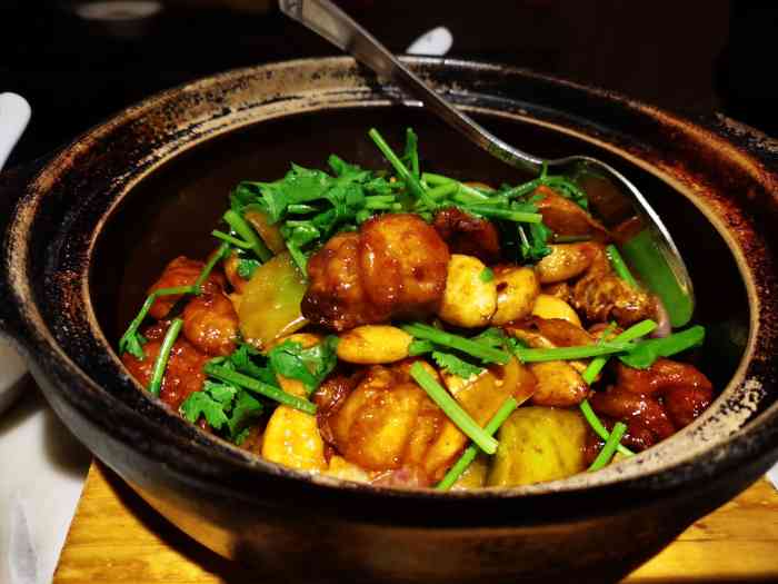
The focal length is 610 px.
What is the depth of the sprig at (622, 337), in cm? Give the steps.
Edge pixels: (583, 380), (651, 320)
Physical size ~ 3.1 cm
Size in the image = sqrt((651 - 583)**2 + (380 - 320)**2) = 91 px
Depth = focal length * physical size / size in the image = 610 * 3.1 / 91 = 20.8 cm
